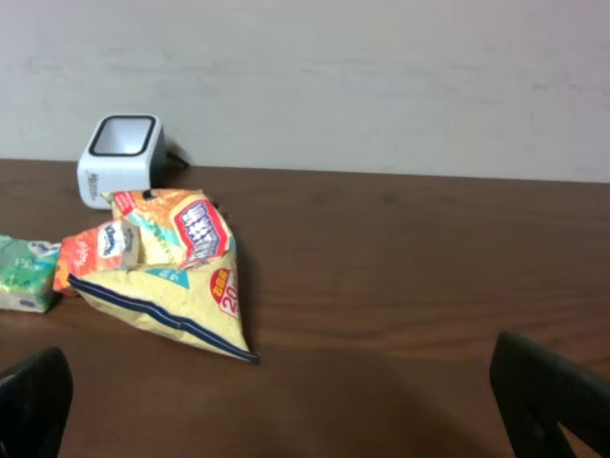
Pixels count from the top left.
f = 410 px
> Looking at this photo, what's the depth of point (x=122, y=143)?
about 50.2 cm
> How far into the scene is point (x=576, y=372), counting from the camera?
about 7.5 cm
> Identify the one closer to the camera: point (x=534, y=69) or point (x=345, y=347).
point (x=345, y=347)
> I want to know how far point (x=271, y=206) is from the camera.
about 51.3 cm
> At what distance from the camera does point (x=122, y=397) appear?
about 27.3 cm
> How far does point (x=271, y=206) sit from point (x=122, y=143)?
about 20.4 cm
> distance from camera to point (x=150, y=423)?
about 25.9 cm
